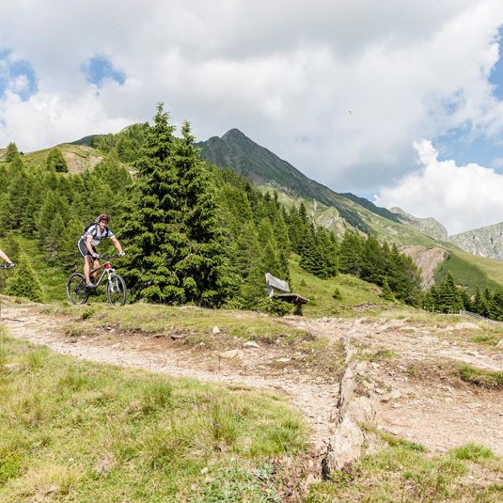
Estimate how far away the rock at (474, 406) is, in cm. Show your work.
Opposite edges: (466, 406), (481, 404)
True span ~ 31.3 cm
Apparent span = sqrt((481 - 466)**2 + (406 - 404)**2) = 15 px
Focal length ~ 350 px
Distance from the camera = focal length * true span / apparent span = 350 * 31.3 / 15 = 730.3 cm
